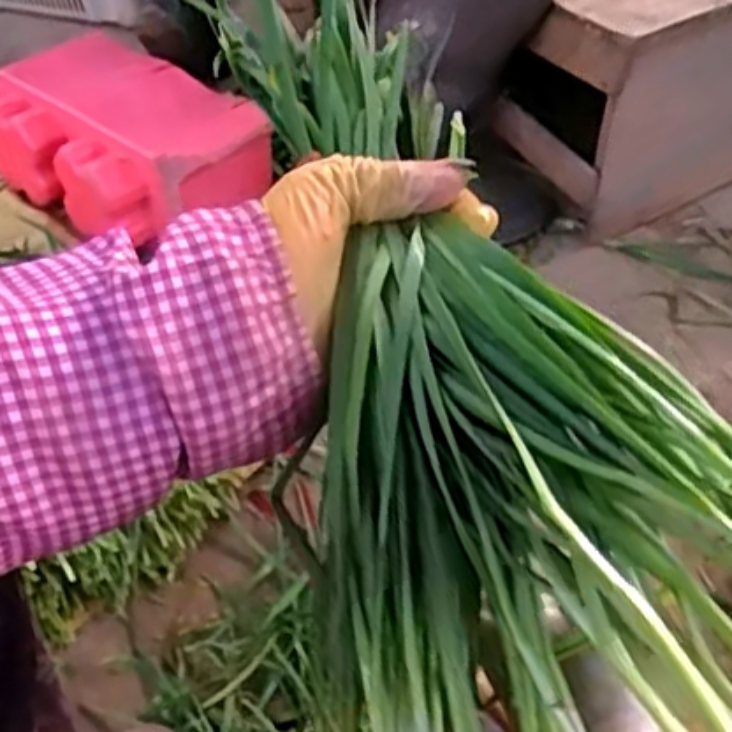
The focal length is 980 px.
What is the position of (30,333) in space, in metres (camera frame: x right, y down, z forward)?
(-0.104, -0.010, 0.292)

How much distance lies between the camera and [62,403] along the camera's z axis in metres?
0.293

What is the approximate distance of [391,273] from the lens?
1.072 ft

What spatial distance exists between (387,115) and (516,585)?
0.185 meters

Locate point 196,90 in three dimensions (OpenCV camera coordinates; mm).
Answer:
(-201, -321, 1117)

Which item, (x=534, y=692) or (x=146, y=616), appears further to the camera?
(x=146, y=616)

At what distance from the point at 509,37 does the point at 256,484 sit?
50.0 cm

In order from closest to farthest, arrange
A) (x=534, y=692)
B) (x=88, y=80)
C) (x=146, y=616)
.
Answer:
(x=534, y=692), (x=146, y=616), (x=88, y=80)

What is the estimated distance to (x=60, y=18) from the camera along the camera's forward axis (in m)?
1.458

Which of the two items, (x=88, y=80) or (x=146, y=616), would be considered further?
(x=88, y=80)

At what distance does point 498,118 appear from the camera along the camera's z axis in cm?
107.4

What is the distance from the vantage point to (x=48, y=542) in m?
0.318

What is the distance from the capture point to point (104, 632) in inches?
30.08

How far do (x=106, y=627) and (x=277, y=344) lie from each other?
53.8 centimetres

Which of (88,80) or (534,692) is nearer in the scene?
(534,692)

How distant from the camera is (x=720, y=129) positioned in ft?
3.581

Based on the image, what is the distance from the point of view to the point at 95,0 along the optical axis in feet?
4.672

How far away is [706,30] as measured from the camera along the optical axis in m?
0.968

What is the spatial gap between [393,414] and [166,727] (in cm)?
48.6

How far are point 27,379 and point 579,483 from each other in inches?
6.38

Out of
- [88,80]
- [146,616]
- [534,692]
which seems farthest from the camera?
[88,80]

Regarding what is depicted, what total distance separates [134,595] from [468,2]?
2.041 ft

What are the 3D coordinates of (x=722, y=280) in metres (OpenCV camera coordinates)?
(0.360, -0.089, 1.058)
